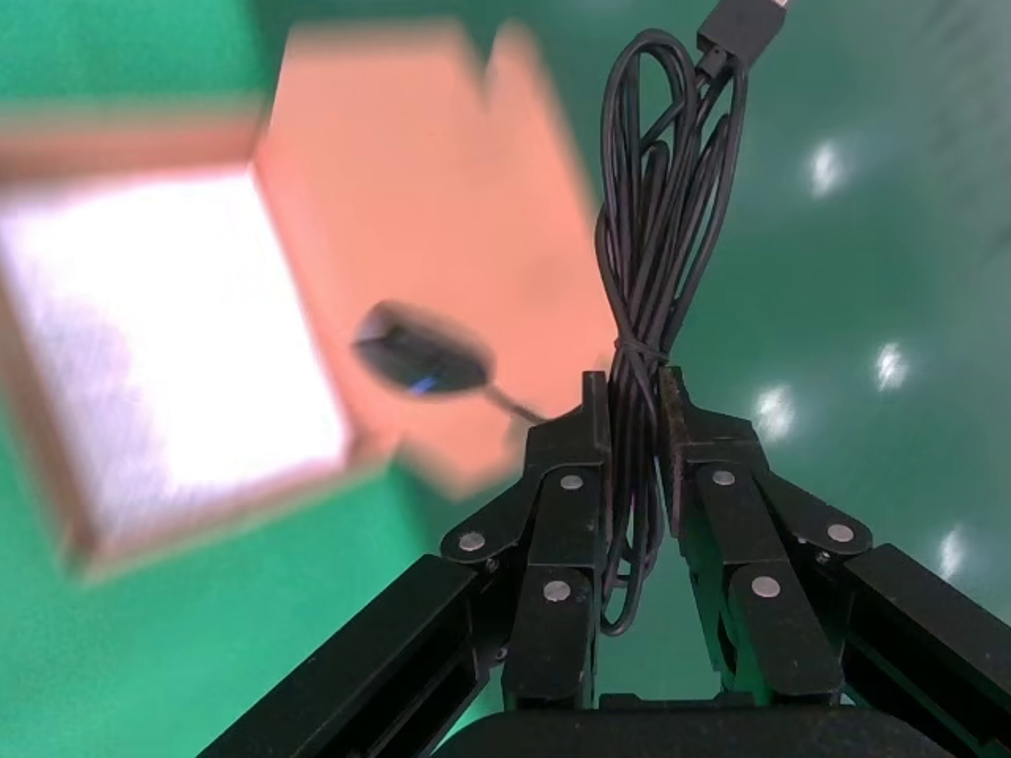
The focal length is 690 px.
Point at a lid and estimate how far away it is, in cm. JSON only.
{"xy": [406, 190], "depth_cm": 45.7}
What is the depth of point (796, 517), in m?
0.105
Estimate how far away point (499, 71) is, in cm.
52.3
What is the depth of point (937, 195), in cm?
100.6
